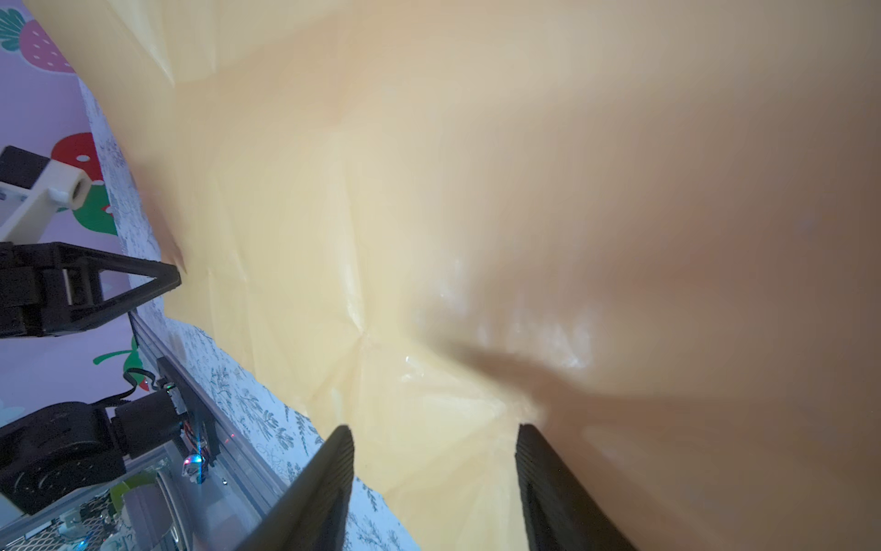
[request] am i left of the paper located at (491, 215)
A) Yes
B) No
[reply] A
[request] What's the end-effector-frame vertical offset between the gripper's line and the paper located at (491, 215)?
A) 6 cm down
B) 6 cm up
[reply] B
[request] Is the paper located at (491, 215) still farther away than 5 cm along the line the tool tip is pointing?
A) Yes
B) No
[reply] B
